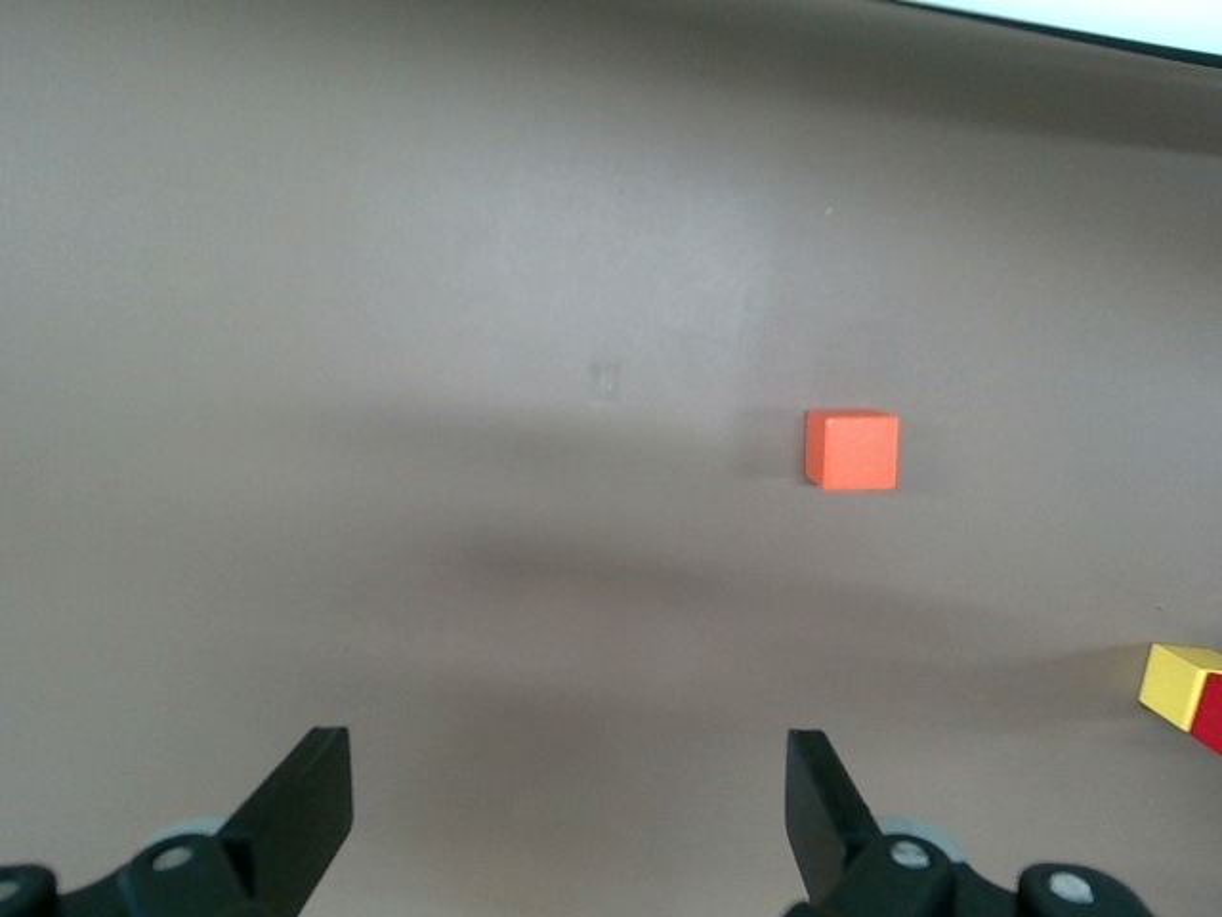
1. If the red block seen at x=850, y=440 were pushed to the left in the image, would it end up nearer the photo's centre?
Yes.
2. If a cloth is pulled across the picture starting from the left edge, which gets covered first: the red block seen at x=850, y=440 or the yellow block seen at x=1177, y=669?
The red block.
3. If this photo were flipped left to right, which half would the yellow block seen at x=1177, y=669 appear in, right or left?
Left.
4. If the picture were flipped upside down, would the yellow block seen at x=1177, y=669 be below the red block seen at x=850, y=440?
No.
5. In top-left-origin pixel coordinates, is the y of the yellow block seen at x=1177, y=669 minus the y of the red block seen at x=850, y=440 positive or negative?
Positive.
